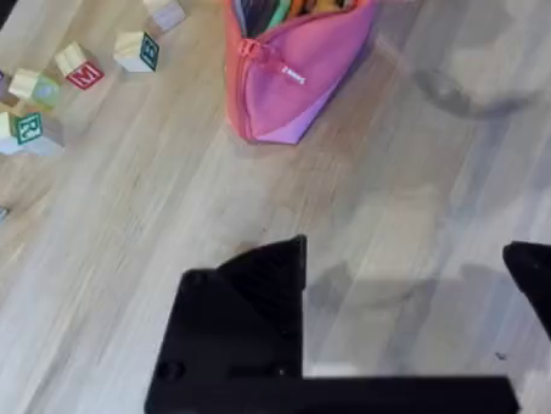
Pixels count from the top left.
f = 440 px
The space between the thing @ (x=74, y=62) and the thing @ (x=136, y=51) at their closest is 1 in.
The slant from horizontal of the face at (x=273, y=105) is 62 degrees.
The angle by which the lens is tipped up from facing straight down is 21 degrees.
